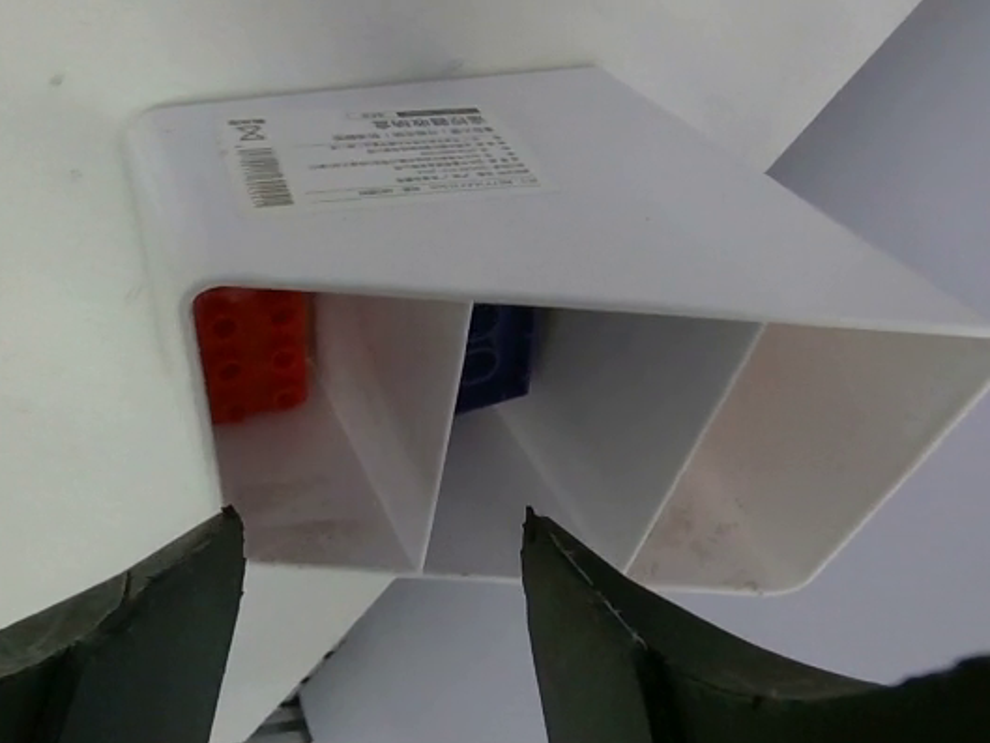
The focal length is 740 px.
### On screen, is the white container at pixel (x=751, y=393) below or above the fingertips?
In the shot, the white container at pixel (x=751, y=393) is above the fingertips.

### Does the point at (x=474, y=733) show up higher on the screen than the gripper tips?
No.

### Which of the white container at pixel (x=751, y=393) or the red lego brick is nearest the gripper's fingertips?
It's the red lego brick.

